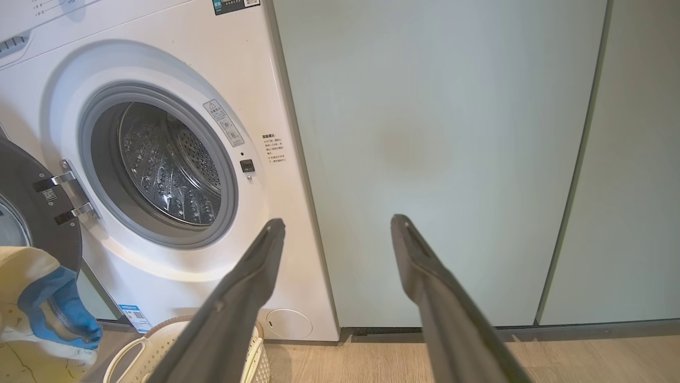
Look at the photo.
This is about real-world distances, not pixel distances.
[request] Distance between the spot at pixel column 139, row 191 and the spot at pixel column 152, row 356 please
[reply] 15.3 inches.
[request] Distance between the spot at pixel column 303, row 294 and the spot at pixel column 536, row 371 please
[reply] 20.6 inches.
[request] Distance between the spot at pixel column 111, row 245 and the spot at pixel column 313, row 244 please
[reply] 19.4 inches.
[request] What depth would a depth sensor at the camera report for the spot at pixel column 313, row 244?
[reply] 19.7 inches.
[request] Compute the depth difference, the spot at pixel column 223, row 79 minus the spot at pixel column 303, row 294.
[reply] -7.2 inches.
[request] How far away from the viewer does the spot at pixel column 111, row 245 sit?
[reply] 23.2 inches.
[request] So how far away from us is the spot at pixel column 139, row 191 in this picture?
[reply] 24.6 inches.
